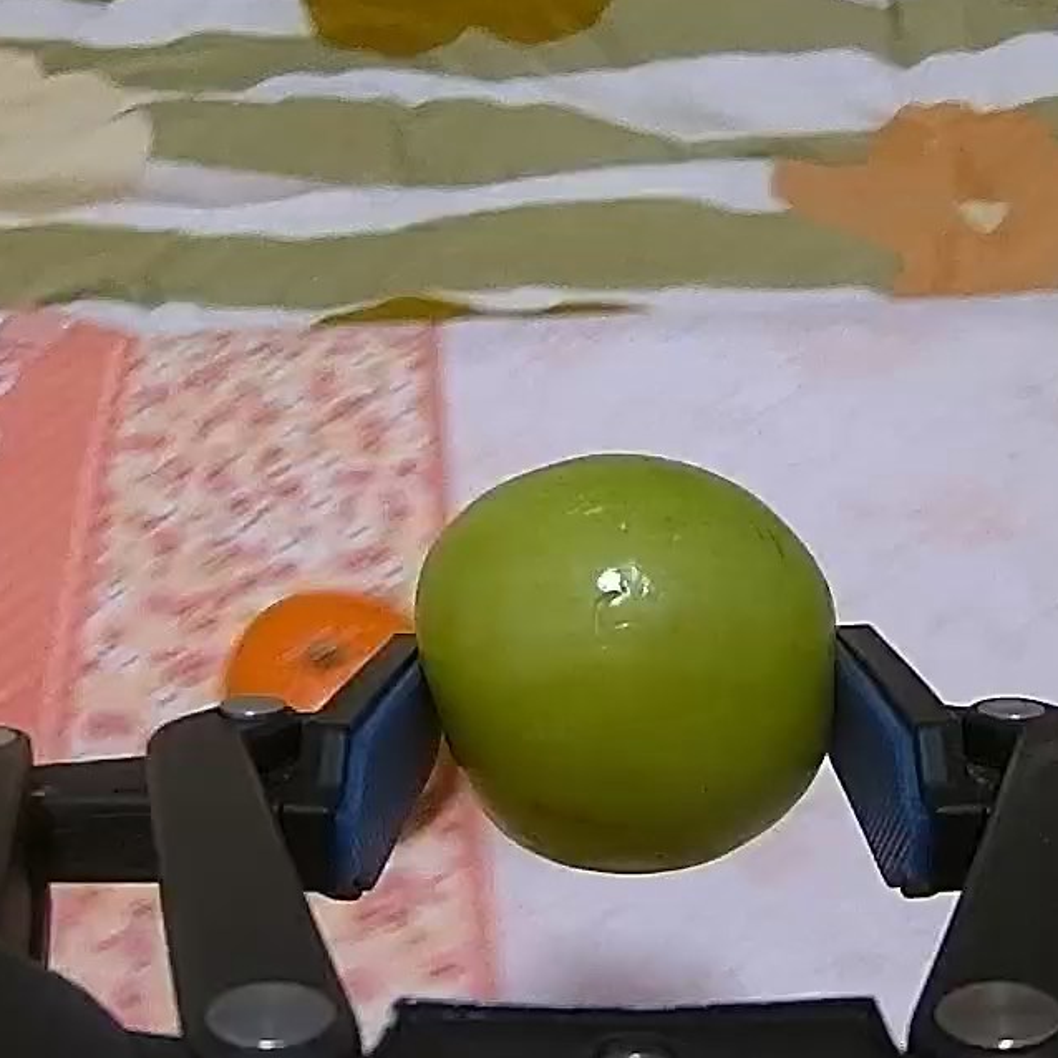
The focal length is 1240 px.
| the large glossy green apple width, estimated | 4.6 cm |
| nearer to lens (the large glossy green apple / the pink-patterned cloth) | The large glossy green apple |
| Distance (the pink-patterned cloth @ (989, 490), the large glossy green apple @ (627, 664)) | 28.6 cm |
